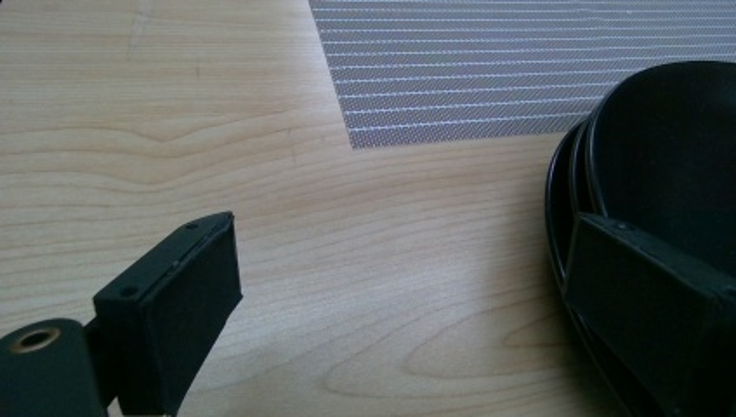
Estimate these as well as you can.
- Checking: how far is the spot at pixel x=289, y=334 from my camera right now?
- That's 0.131 metres.
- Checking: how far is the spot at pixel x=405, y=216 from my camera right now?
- That's 0.165 metres.
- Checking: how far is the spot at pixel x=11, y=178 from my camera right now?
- That's 0.151 metres.
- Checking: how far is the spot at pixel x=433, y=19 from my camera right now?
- That's 0.263 metres.
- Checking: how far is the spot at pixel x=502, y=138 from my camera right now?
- That's 0.203 metres.
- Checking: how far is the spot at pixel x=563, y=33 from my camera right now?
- That's 0.279 metres.
